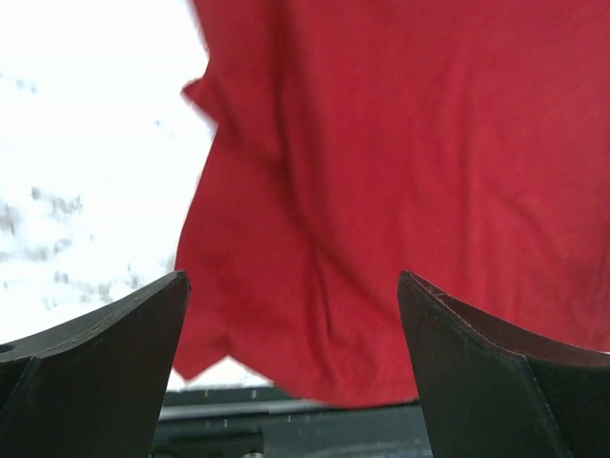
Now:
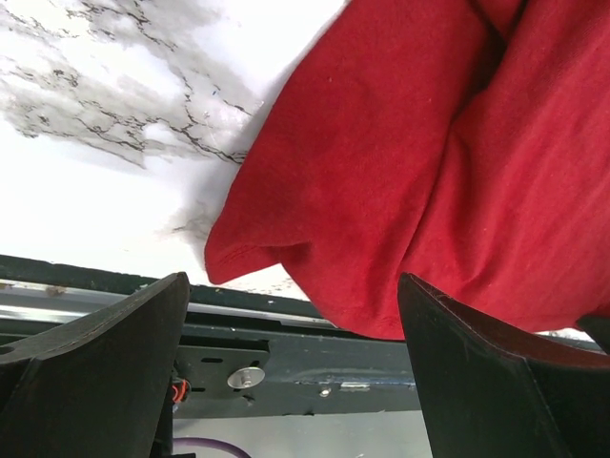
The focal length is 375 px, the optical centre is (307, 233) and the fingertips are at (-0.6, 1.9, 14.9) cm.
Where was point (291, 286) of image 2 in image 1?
[253, 373]
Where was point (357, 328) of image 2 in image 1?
[328, 398]
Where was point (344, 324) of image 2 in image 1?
[312, 396]
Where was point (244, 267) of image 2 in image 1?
[202, 362]
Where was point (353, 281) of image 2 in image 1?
[294, 355]
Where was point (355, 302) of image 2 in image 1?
[310, 374]
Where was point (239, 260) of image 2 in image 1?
[195, 357]
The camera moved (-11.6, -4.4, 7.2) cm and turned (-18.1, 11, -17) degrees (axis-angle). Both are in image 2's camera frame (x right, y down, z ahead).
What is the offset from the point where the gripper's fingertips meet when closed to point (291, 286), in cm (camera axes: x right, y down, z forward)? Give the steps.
Match in image 1: (253, 373)
Lens distortion: small
Corrected for the turn = (253, 373) rotated by (18.1, -11, 17) degrees = (160, 222)
Disparity in x = 160 - 291 = -131 px
Pixels from centre = 160 - 307 = -147 px
Depth = (focal length * move right - pixels from centre * move ahead) / disparity = (375 * (-11.6) - (-147) * 7.2) / (-131) = (-4350 - (-1058.4)) / (-131) = -3291.6 / (-131) = 25.1 cm
Right of the camera = (x - centre x) * depth / focal length = (291 - 307) * 25.1 / 375 = -1.1 cm
Down from the camera = (y - centre y) * depth / focal length = (286 - 233) * 25.1 / 375 = 3.5 cm
From the fingertips = (right, down, depth) - fingertips = (-1.1, 3.5, 25.1) - (-0.6, 1.9, 14.9) = (-0.5, 1.6, 10.2) cm
Is that point where the fingertips would close? no
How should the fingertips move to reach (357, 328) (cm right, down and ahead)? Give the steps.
Match in image 1: (328, 398)
Lens distortion: small
Corrected for the turn = (328, 398) rotated by (18.1, -11, 17) degrees = (228, 262)
Disparity in x = 228 - 357 = -129 px
Pixels from centre = 228 - 307 = -79 px
Depth = (focal length * move right - pixels from centre * move ahead) / disparity = (375 * (-11.6) - (-79) * 7.2) / (-129) = (-4350 - (-568.8)) / (-129) = -3781.2 / (-129) = 29.3 cm
Right of the camera = (x - centre x) * depth / focal length = (357 - 307) * 29.3 / 375 = 3.9 cm
Down from the camera = (y - centre y) * depth / focal length = (328 - 233) * 29.3 / 375 = 7.4 cm
From the fingertips = (right, down, depth) - fingertips = (3.9, 7.4, 29.3) - (-0.6, 1.9, 14.9) = (4.5, 5.5, 14.4) cm
Is that point where the fingertips would close? no
